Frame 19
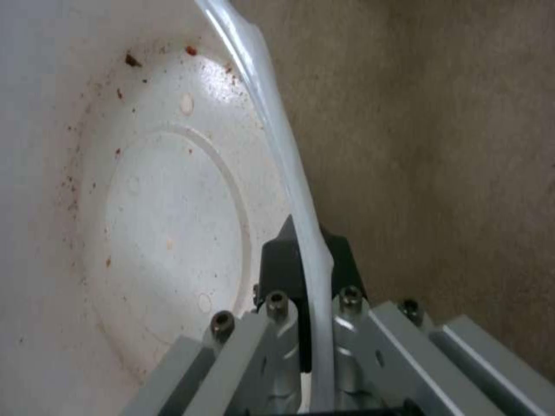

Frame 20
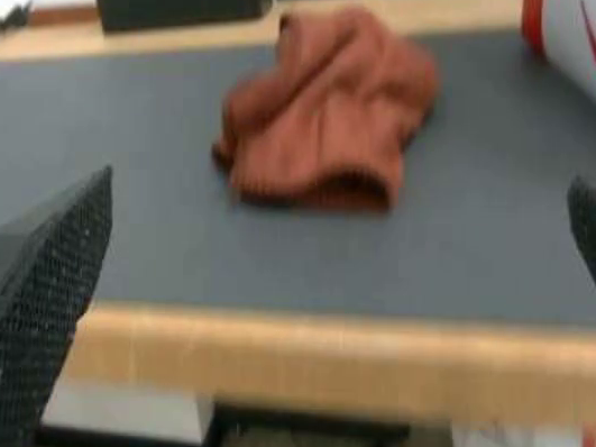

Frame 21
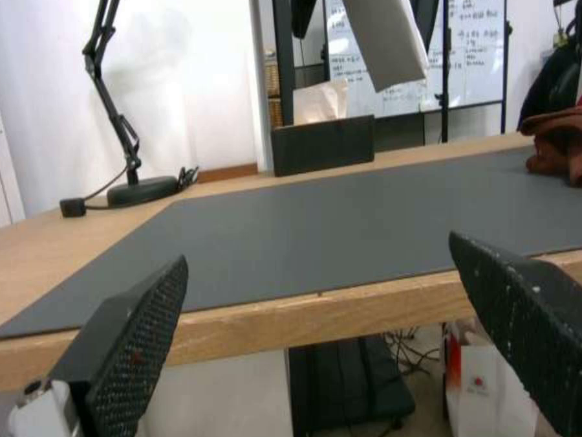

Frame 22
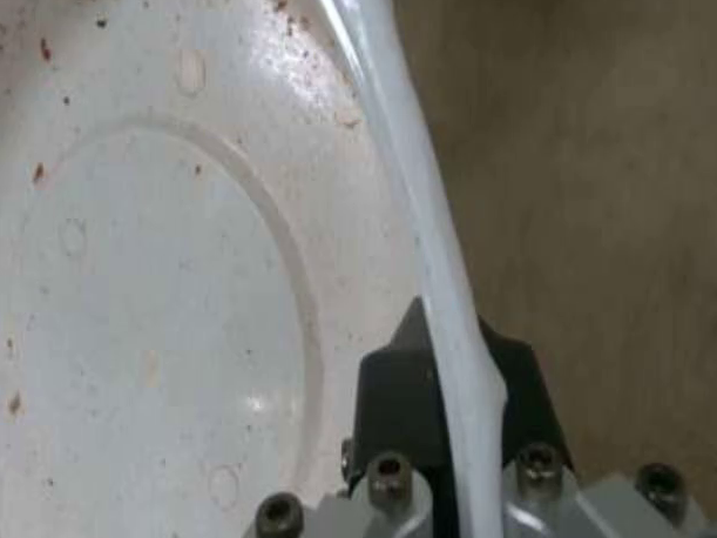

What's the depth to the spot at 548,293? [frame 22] 731 millimetres
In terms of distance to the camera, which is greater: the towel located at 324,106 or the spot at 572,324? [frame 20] the towel located at 324,106
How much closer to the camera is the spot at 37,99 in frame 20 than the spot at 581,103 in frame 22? 187 millimetres
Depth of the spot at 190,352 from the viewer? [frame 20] 212 millimetres
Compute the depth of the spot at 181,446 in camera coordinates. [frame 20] 1205 millimetres
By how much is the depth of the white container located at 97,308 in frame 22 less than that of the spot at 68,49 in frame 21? 543 millimetres
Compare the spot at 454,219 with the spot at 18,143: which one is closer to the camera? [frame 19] the spot at 18,143
